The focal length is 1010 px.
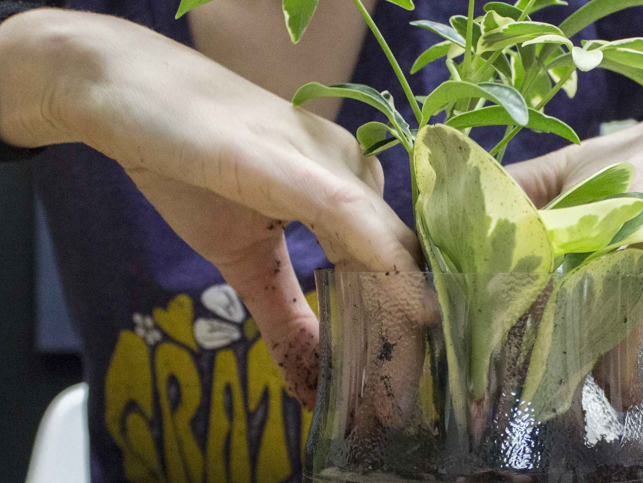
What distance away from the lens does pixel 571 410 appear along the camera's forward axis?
0.38m

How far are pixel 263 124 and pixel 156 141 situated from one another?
0.15 ft

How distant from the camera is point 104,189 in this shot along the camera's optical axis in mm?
888

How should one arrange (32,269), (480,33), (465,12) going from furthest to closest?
(32,269) → (465,12) → (480,33)

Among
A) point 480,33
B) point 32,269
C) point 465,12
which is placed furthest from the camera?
point 32,269

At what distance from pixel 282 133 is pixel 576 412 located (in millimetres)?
171

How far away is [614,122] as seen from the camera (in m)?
0.96

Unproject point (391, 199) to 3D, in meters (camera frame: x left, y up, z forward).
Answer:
(-0.06, 0.03, 0.83)

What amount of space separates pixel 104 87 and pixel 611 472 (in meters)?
0.27

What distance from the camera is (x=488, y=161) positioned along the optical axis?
1.23 feet

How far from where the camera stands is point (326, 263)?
79 centimetres

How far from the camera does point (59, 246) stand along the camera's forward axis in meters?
0.95

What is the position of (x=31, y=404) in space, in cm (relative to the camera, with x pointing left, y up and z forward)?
(43, -25, 161)

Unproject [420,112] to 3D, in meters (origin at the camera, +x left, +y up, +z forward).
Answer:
(-0.04, 0.05, 0.42)

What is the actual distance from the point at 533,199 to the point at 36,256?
120cm

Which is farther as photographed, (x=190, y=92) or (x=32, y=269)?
(x=32, y=269)

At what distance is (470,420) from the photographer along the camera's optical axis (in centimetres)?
38

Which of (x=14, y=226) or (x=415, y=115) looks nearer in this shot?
(x=415, y=115)

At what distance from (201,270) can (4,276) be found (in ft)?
2.75

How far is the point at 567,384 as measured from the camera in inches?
15.1

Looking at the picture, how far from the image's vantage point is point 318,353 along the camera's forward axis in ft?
1.80

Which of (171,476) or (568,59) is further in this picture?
(171,476)

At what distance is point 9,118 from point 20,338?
3.77 ft
